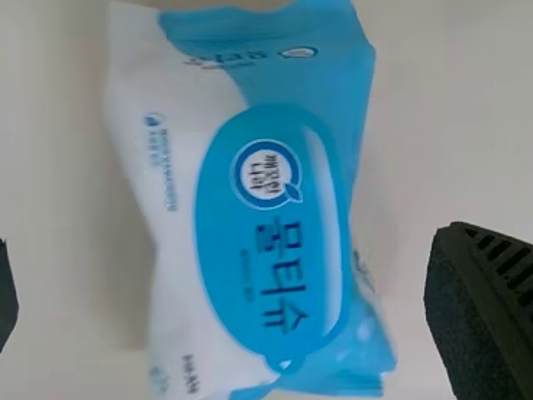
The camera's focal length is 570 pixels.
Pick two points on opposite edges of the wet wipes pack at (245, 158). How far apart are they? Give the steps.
Real span: about 12.8 cm
Opposite edges: (233, 7), (266, 394)
Span in pixels = sqrt((266 - 233)^2 + (394 - 7)^2) = 388 px
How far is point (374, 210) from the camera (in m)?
0.231
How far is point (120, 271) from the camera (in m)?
0.212
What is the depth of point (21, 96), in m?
0.191
